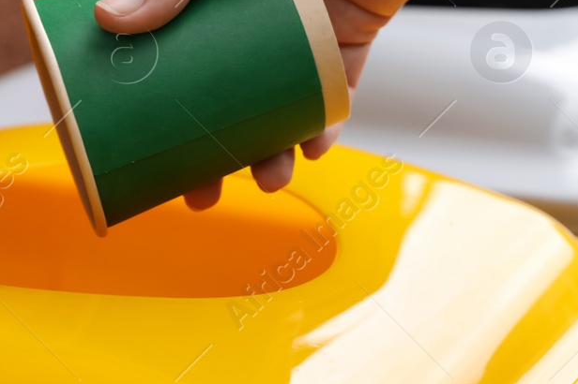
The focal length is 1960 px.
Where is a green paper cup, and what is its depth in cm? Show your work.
Pixel: (189, 85)
Opposite edges: (56, 125), (333, 40)
Span in the image = √((333 - 56)² + (125 - 40)²) = 290 px
Real span ≈ 9.2 cm
Depth = focal length · real span / span in the image = 1960 · 9.2 / 290 = 62.2 cm
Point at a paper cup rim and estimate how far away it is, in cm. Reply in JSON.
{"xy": [63, 117], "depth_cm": 61.7}
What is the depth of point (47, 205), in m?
0.750
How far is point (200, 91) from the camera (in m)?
0.623
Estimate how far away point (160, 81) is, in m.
0.618
